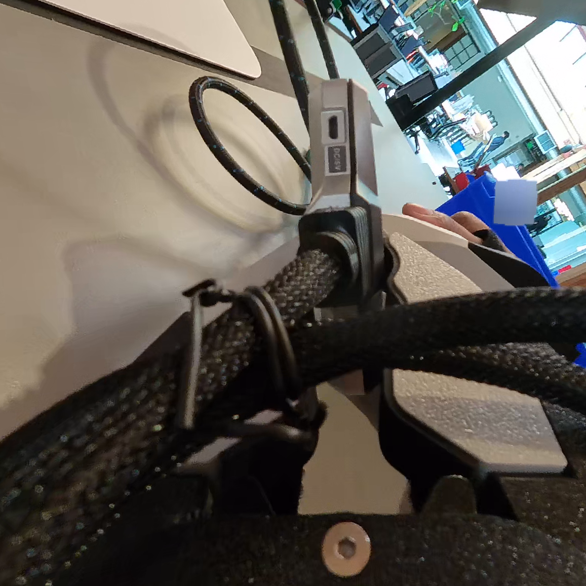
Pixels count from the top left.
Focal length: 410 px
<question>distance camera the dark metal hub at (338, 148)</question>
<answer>~114 mm</answer>
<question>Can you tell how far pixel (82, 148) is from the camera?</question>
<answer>~171 mm</answer>
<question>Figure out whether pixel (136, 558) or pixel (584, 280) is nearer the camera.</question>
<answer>pixel (136, 558)</answer>
